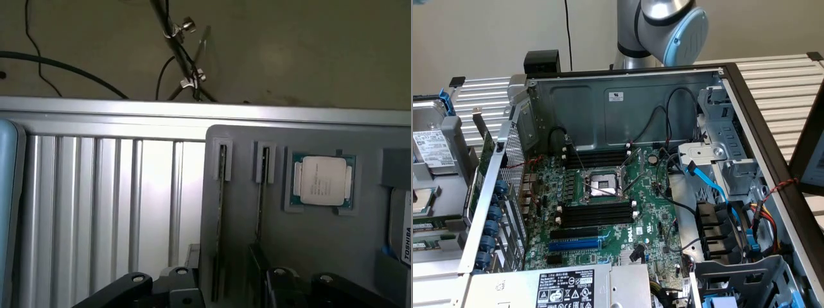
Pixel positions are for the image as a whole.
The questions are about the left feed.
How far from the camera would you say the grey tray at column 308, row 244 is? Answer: 23.2 centimeters
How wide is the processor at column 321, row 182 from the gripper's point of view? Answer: 4.9 centimeters
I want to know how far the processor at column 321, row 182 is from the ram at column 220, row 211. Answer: 9.1 centimeters
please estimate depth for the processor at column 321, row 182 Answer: 21.8 centimeters
